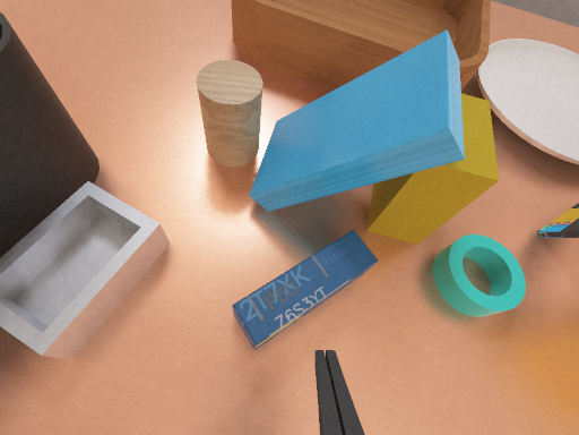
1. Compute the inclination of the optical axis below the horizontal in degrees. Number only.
61
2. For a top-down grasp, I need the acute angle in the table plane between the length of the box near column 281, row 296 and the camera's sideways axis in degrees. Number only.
34
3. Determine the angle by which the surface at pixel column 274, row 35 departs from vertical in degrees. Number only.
0
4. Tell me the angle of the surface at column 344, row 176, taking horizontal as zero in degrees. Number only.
90
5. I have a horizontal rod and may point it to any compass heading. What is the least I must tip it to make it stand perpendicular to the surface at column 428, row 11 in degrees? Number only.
90
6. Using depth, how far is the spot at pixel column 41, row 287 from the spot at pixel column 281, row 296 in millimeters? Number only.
130
